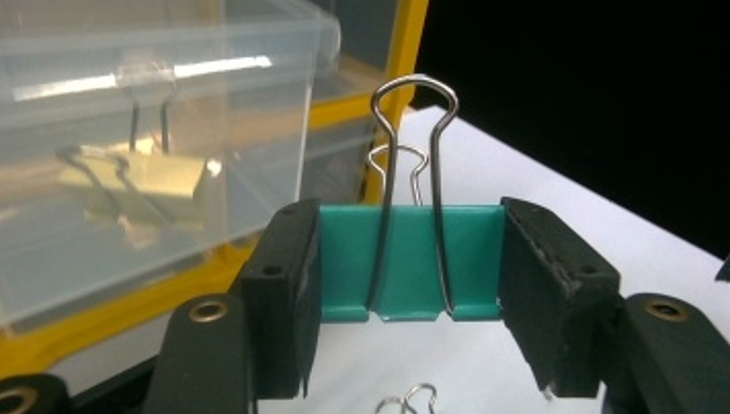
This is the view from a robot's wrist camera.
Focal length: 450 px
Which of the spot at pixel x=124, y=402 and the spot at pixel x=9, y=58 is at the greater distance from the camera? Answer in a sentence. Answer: Depth comparison of the spot at pixel x=124, y=402 and the spot at pixel x=9, y=58: the farther is the spot at pixel x=9, y=58.
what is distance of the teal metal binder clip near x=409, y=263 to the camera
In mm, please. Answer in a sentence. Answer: The scene depth at the teal metal binder clip near x=409, y=263 is 96 mm.
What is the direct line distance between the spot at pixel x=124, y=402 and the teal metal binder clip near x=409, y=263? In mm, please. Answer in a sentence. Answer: The vector from the spot at pixel x=124, y=402 to the teal metal binder clip near x=409, y=263 has a length of 57 mm.
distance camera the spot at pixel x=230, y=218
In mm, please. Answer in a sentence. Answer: The estimated depth of the spot at pixel x=230, y=218 from the camera is 166 mm.
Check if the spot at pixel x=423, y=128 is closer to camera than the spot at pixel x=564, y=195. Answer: No
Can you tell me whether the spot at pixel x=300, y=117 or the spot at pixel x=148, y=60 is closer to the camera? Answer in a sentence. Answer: From the camera's viewpoint, the closer of the spot at pixel x=300, y=117 and the spot at pixel x=148, y=60 is the spot at pixel x=148, y=60.
